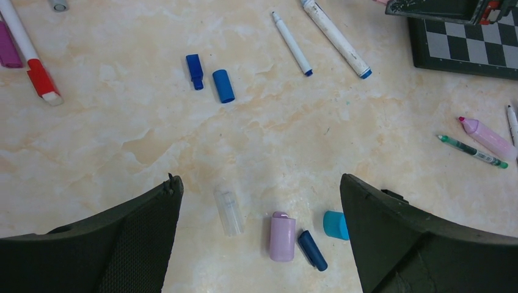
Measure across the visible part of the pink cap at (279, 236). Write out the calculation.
Physical size ≈ 2.3 cm
Opposite edges: (270, 236), (294, 237)
Size in the image = √((294 - 270)² + (237 - 236)²) = 24 px
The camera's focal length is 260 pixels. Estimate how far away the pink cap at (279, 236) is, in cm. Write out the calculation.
Distance from the camera = focal length × physical size / size in the image = 260 × 2.3 / 24 = 24.9 cm
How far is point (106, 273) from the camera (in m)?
0.07
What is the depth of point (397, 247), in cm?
8.5
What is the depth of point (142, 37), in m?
0.26
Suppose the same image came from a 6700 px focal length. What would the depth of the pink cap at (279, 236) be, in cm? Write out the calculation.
Distance from the camera = focal length × physical size / size in the image = 6700 × 2.3 / 24 = 642.1 cm
